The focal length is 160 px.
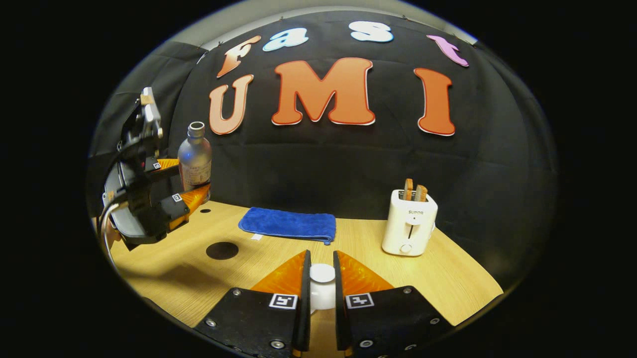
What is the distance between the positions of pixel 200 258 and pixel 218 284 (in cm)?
12.5

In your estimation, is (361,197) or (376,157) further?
(361,197)

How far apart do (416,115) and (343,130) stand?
0.930 feet

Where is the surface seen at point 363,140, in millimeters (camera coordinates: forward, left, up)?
(526, -154, 171)

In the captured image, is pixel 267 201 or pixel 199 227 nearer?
pixel 199 227

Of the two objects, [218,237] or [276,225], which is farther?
[276,225]

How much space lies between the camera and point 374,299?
0.061 m

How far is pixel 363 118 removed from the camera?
1.626 ft

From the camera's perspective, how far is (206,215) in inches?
22.74

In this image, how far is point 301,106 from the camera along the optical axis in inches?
21.13

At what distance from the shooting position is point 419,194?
394 millimetres

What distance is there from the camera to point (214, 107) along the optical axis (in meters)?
0.612

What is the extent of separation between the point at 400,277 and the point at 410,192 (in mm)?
268

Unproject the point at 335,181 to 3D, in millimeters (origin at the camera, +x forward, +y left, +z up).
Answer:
(602, -61, 7)

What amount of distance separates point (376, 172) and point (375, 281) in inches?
20.12

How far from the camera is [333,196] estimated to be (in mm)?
623

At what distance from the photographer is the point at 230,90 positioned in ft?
1.861

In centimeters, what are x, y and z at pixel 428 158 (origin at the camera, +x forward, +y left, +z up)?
(47.7, -40.3, 10.2)

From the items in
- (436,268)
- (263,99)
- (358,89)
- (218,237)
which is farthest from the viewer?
(263,99)

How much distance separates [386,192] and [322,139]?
331mm

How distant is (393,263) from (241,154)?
0.743m

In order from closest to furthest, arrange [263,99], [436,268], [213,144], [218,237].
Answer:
1. [436,268]
2. [218,237]
3. [263,99]
4. [213,144]

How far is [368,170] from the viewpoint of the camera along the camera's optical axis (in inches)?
21.95
